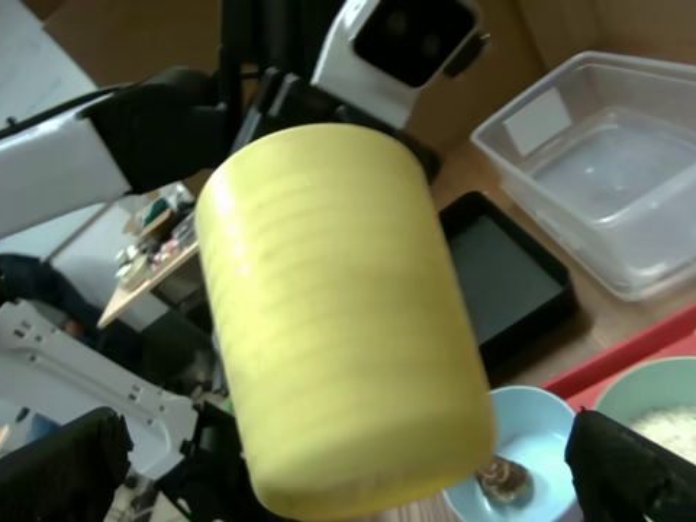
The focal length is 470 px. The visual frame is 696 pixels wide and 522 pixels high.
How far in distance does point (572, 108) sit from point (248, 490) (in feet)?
2.068

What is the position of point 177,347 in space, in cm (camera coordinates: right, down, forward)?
(-105.3, 53.3, 290.0)

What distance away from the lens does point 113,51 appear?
724 millimetres

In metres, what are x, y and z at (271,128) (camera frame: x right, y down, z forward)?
(-0.032, -0.057, 0.200)

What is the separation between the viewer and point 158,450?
410mm

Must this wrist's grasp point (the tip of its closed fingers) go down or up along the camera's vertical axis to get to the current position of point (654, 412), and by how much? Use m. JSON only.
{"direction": "down", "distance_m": 0.078}

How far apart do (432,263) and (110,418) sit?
0.253 ft

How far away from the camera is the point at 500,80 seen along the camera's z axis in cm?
88.1

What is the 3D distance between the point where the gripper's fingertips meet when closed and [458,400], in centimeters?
2.6

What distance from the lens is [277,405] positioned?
0.322ft

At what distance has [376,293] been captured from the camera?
0.342 feet

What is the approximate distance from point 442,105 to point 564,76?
281mm

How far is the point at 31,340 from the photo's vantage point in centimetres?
36.8

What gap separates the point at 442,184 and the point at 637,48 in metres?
0.366

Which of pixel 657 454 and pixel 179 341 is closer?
pixel 657 454

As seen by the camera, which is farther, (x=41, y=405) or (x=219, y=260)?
(x=41, y=405)

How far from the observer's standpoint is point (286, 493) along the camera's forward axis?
9.6 centimetres

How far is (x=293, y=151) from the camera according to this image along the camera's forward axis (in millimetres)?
117

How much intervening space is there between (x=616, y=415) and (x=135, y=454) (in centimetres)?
39.7

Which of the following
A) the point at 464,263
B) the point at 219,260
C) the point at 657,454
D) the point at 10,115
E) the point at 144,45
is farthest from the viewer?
the point at 10,115

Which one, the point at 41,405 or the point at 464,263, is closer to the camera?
the point at 41,405

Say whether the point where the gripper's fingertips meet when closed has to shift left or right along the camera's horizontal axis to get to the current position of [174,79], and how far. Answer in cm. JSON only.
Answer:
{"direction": "left", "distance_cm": 9.7}

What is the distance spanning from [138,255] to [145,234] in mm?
123

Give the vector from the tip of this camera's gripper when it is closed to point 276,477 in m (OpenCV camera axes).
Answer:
(-0.014, 0.009, 0.000)

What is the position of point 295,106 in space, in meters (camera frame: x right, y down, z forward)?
(-0.022, -0.063, 0.193)

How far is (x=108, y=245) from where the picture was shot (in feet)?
9.392

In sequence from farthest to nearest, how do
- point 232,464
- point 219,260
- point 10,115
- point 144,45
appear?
point 10,115
point 144,45
point 232,464
point 219,260
